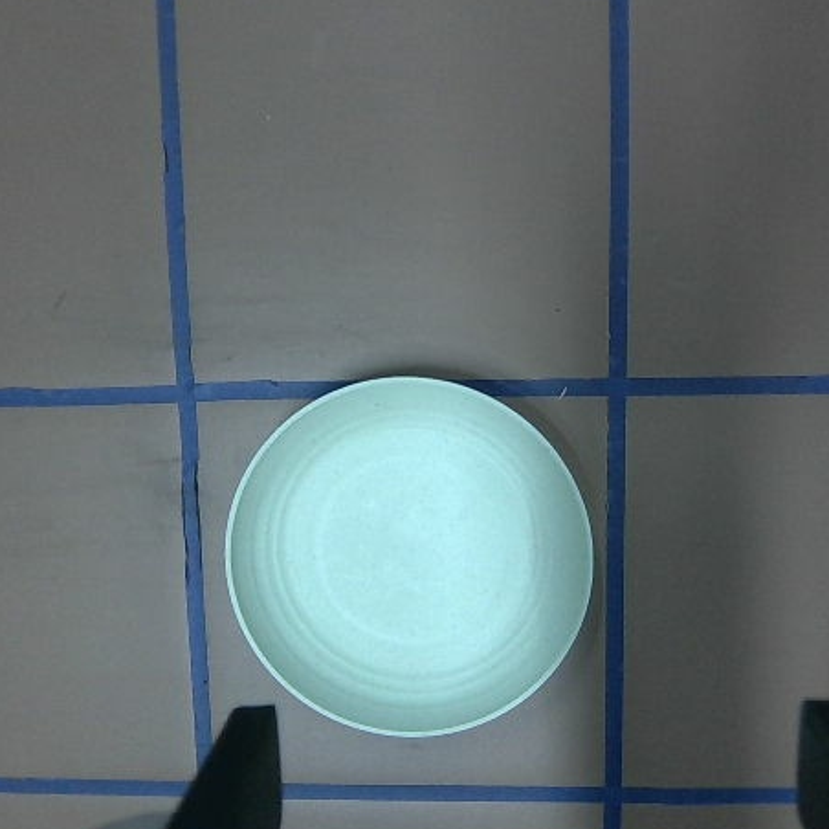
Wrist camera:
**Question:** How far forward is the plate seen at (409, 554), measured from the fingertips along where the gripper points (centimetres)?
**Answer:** 31.9 cm or so.

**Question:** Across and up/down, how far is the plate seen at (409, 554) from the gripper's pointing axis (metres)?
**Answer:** You'd move 0.045 m left and 0.054 m down.

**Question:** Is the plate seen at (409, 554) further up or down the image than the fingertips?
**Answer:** The plate seen at (409, 554) is further up in the image.

